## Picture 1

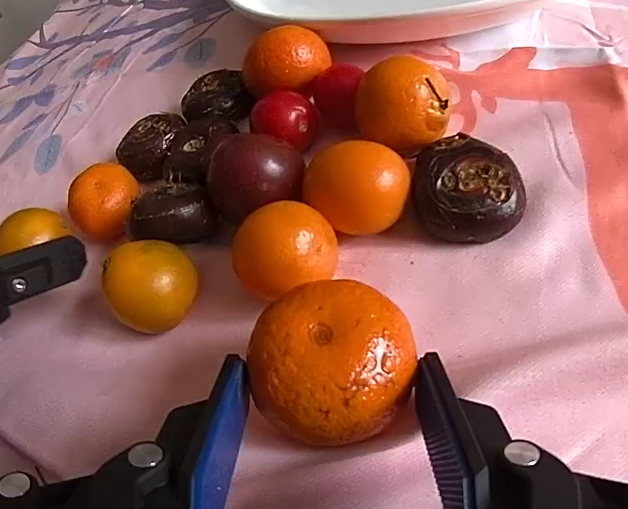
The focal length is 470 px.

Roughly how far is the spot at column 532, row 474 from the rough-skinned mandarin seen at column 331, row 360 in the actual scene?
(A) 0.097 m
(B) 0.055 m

B

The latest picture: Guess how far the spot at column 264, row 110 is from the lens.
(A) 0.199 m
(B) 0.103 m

A

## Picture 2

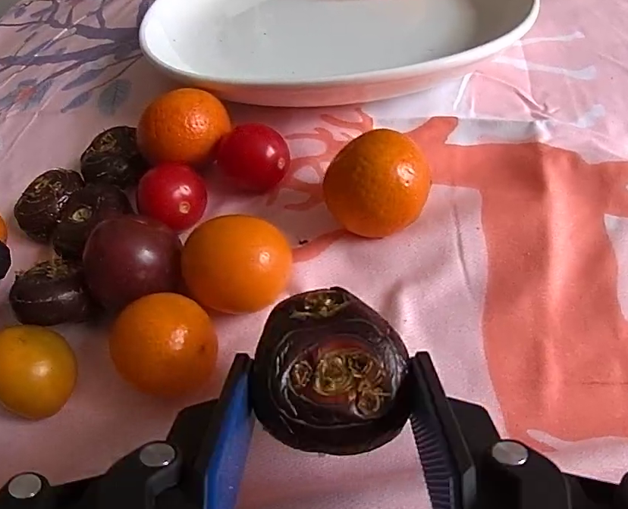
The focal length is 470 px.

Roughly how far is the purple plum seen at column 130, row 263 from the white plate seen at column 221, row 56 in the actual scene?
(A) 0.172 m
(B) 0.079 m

A

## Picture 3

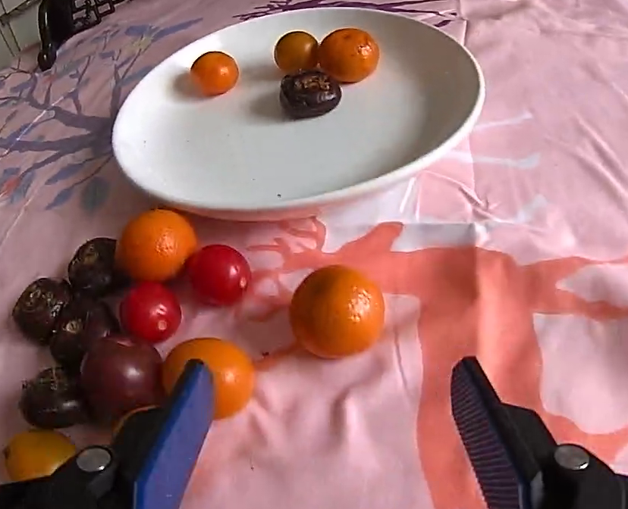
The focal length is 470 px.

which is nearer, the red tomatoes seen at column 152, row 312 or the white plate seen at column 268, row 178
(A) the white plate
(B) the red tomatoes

B

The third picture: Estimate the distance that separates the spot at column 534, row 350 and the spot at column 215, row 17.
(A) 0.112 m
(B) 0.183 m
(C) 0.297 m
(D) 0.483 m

D

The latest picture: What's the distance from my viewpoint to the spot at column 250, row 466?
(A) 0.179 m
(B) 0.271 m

A

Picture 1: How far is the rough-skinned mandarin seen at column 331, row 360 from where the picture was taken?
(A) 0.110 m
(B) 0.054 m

A

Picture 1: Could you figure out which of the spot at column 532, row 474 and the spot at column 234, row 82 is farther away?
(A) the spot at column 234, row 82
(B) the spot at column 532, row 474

A

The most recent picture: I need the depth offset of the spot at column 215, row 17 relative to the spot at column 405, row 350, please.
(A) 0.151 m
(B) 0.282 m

B

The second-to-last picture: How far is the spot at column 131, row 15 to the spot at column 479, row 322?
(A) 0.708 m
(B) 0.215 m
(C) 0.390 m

C

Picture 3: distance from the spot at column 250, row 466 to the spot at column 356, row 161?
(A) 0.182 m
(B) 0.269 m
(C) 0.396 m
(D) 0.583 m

A

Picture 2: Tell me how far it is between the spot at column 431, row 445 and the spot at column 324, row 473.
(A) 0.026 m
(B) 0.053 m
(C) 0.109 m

B

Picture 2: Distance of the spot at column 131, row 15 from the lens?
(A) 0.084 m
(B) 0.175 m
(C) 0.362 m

C

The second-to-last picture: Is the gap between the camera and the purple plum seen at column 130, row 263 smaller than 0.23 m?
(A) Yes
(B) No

A

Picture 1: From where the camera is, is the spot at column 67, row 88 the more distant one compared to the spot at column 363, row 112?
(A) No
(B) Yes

B

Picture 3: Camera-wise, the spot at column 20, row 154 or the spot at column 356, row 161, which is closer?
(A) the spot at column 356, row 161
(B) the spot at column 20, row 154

A

